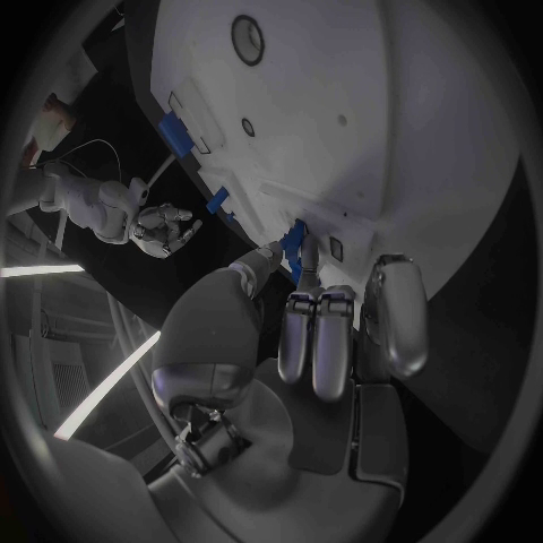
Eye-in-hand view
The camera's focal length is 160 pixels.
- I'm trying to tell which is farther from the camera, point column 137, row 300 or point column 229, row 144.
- Point column 137, row 300.
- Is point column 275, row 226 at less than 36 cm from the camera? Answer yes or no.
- Yes.
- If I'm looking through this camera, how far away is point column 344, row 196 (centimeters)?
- Approximately 7.4 cm.
